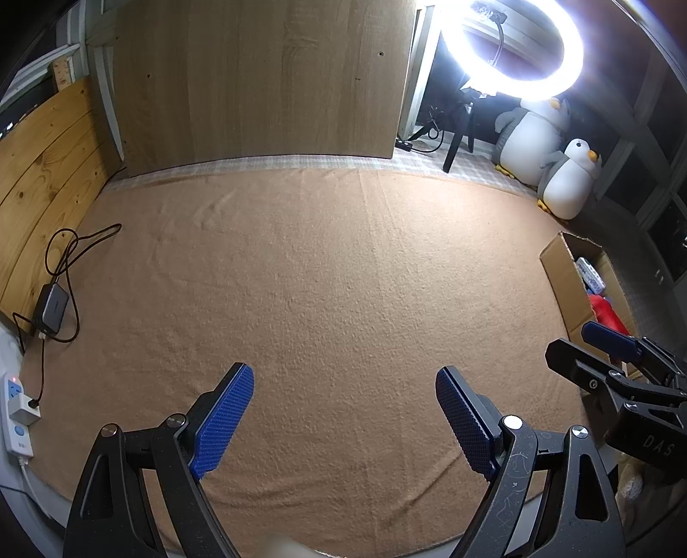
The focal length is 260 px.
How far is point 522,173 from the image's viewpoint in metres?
0.54

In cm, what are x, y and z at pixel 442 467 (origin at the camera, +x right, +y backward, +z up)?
(9.9, -20.6, -17.9)

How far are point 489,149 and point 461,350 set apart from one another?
0.66 meters

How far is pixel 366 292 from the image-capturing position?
1.008 ft

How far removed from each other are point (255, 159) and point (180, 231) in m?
0.21

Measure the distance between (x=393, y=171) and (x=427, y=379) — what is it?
377 mm

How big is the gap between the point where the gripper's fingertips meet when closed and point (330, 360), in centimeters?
13.5

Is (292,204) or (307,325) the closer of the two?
(307,325)

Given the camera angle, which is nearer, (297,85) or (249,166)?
(297,85)

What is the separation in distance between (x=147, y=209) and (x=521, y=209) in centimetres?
73.6

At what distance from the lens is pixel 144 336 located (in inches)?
9.56

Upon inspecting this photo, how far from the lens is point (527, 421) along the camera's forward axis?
0.23 metres

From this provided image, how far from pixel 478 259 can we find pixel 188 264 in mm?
411

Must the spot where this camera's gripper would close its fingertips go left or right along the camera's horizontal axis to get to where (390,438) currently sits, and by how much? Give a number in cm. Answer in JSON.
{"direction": "right", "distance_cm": 4.6}

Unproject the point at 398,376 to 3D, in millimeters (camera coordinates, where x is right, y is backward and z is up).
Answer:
(58, -257, -91)

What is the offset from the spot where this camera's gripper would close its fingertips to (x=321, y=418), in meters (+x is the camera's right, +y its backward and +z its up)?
(-0.019, -0.096, -0.088)

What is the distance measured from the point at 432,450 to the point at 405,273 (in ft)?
0.70

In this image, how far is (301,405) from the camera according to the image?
0.23 m

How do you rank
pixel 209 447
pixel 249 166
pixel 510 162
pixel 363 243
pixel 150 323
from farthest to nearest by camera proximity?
pixel 510 162 > pixel 249 166 > pixel 363 243 > pixel 150 323 > pixel 209 447

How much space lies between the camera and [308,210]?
1.221 feet

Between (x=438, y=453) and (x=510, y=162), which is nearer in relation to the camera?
(x=438, y=453)

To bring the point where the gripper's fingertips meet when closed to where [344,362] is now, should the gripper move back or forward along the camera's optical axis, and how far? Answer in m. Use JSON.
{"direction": "forward", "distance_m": 0.129}

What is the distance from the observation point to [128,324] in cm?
24.6

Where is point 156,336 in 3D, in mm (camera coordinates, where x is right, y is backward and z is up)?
(-213, -246, -56)

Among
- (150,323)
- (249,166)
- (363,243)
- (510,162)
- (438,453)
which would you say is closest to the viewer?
(438,453)

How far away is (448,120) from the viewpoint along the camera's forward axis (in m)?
0.49

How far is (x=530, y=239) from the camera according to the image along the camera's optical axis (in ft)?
1.35
